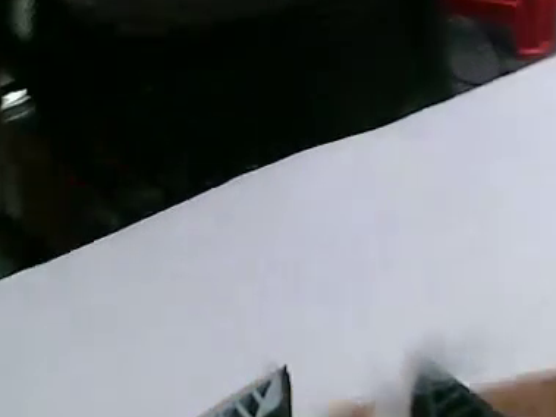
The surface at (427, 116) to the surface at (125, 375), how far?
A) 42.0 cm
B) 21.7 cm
B)
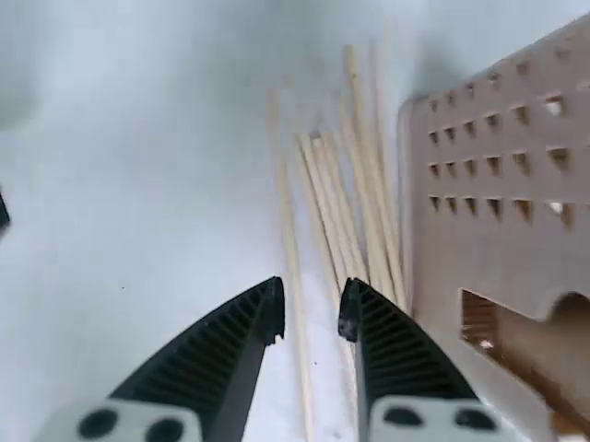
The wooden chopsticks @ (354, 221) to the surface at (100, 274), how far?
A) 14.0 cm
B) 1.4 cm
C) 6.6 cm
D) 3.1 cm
A)
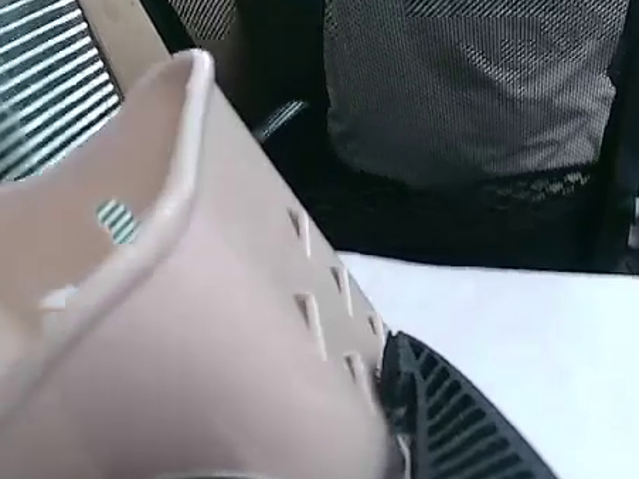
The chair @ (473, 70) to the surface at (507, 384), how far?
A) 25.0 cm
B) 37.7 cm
A)
